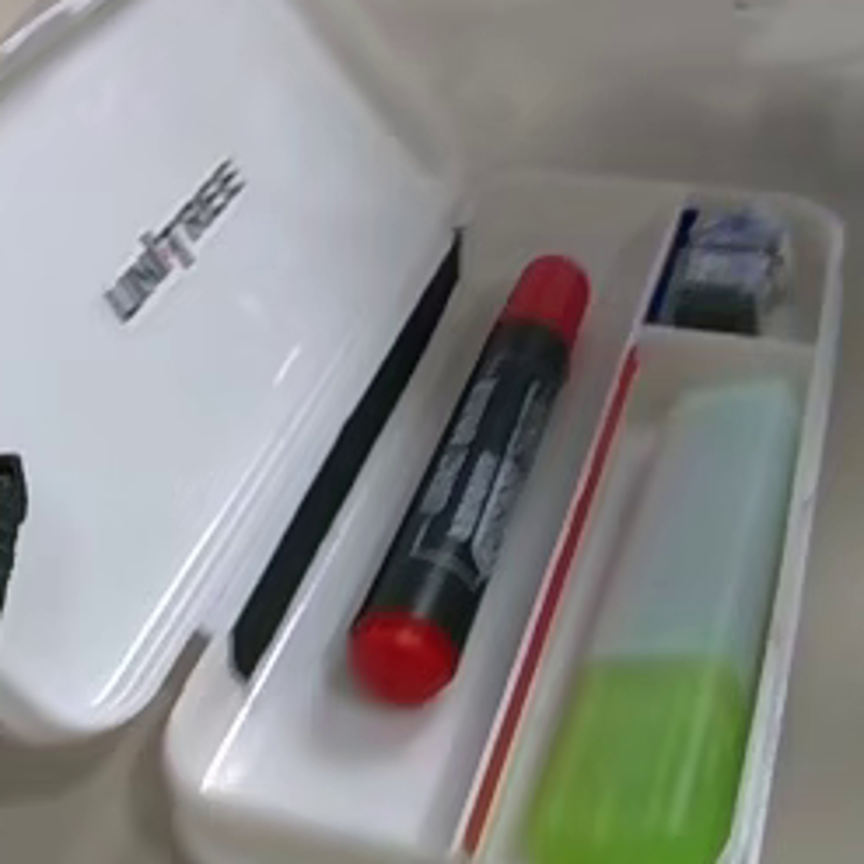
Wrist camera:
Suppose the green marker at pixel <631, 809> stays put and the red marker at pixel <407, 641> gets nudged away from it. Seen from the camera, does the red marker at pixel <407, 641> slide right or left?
left

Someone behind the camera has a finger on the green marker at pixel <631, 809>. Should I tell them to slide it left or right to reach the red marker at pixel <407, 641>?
left

